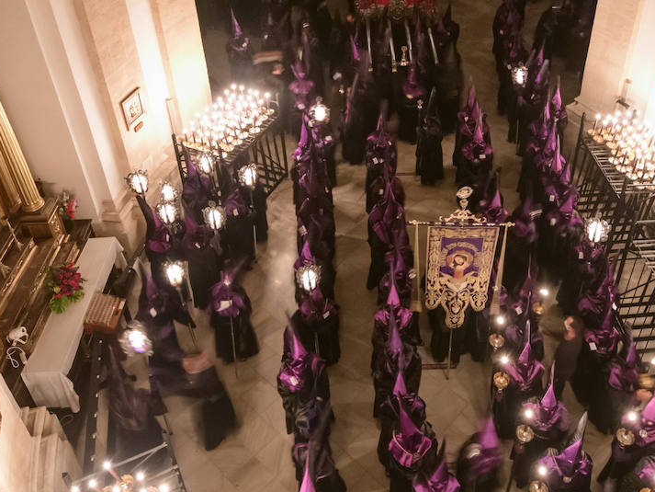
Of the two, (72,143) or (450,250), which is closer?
(450,250)

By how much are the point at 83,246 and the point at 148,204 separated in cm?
99

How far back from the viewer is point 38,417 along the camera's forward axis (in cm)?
663

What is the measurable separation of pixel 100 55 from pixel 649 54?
7.88 meters

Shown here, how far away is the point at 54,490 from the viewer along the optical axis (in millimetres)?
6179

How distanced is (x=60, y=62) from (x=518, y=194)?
6763 millimetres

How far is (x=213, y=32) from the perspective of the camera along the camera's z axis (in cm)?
1605

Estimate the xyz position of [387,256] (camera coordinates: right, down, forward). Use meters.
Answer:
(0.71, 0.12, 8.11)

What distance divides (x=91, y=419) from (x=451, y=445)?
3925 millimetres

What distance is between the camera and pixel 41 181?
933 centimetres

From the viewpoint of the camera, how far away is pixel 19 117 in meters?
8.79

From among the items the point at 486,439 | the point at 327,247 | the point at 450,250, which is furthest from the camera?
the point at 327,247

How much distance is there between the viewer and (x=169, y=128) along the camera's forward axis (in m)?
11.0

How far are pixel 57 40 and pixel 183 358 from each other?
4.07m

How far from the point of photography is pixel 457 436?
7.48m

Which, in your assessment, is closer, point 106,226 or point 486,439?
point 486,439

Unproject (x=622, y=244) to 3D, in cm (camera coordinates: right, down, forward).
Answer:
(418, -3, 949)

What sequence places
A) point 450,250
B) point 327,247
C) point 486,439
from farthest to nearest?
point 327,247 > point 450,250 > point 486,439

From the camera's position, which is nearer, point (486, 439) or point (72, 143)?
point (486, 439)

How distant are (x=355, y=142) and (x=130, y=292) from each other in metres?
4.52

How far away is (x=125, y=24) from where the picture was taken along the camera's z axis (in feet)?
30.8

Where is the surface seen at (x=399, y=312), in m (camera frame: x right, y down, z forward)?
(0.77, 0.70, 7.29)

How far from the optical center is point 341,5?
17.3 meters
